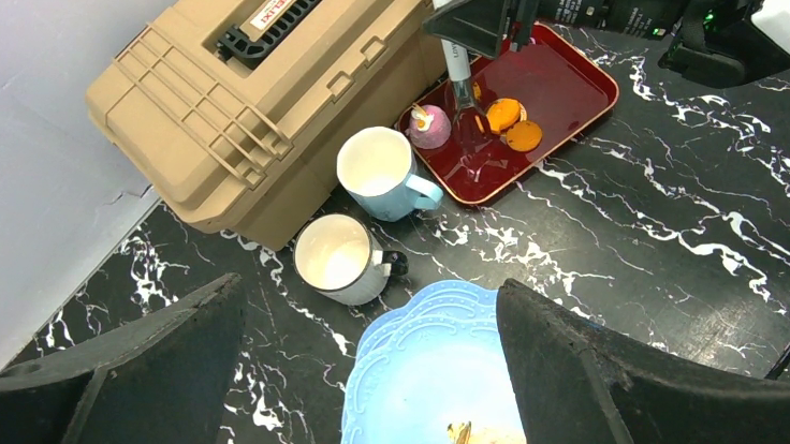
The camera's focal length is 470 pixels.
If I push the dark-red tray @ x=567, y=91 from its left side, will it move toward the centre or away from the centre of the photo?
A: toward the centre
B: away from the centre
B
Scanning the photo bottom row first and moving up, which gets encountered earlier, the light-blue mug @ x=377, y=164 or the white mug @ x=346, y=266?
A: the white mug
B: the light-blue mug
A
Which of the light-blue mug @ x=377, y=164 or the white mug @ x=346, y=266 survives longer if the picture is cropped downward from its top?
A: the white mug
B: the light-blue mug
A
